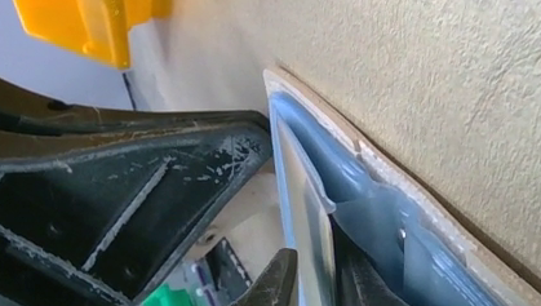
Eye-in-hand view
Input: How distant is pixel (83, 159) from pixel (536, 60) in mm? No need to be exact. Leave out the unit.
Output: 146
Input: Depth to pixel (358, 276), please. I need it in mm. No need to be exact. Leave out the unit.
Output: 115
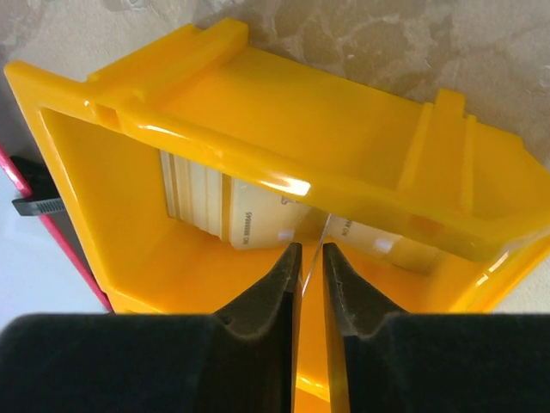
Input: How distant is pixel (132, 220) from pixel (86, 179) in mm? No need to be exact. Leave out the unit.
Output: 38
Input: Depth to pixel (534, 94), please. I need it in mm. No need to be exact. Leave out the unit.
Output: 123
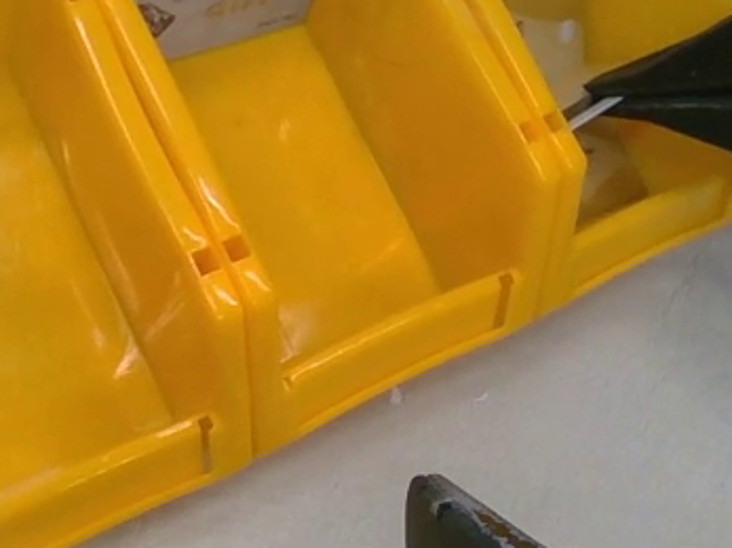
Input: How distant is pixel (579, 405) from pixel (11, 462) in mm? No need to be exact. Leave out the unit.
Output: 224
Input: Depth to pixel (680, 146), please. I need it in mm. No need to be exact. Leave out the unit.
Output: 394
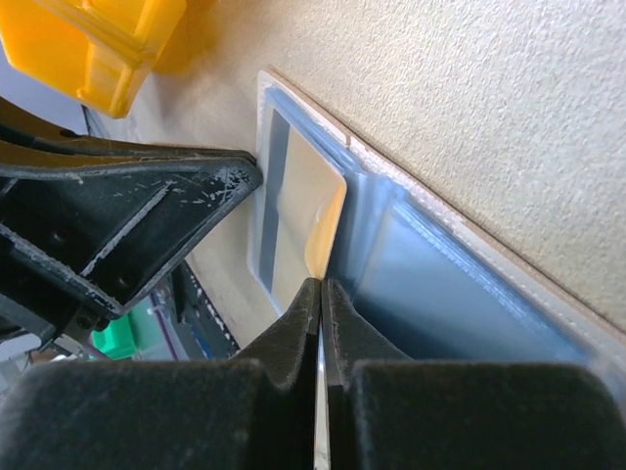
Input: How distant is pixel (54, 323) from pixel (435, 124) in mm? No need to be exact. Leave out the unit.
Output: 156
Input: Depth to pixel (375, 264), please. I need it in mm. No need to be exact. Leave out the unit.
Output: 132
